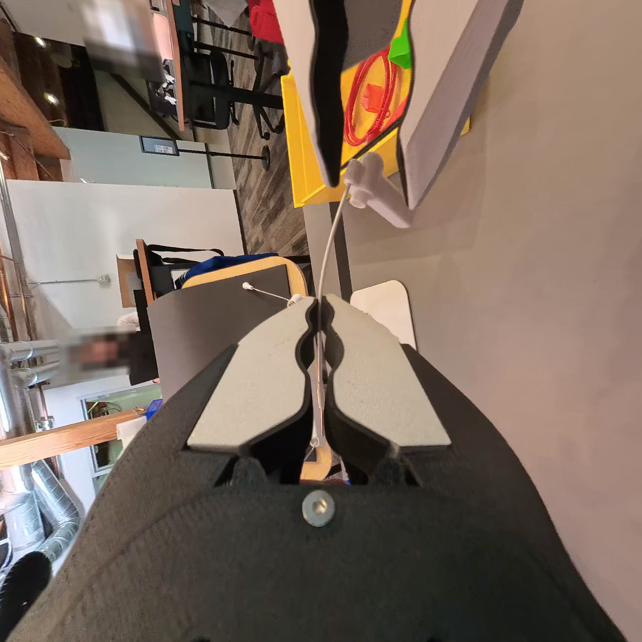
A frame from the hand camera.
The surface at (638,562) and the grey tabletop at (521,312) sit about 0.7 ft from each other.
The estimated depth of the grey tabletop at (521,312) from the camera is 0.9 ft.
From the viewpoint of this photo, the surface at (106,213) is 12.7 ft away.
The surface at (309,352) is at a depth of 0.3 ft.
